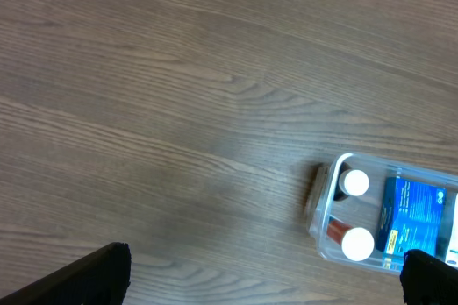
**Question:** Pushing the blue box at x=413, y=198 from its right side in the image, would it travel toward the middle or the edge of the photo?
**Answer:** the middle

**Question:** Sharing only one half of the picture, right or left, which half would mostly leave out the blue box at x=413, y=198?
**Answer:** left

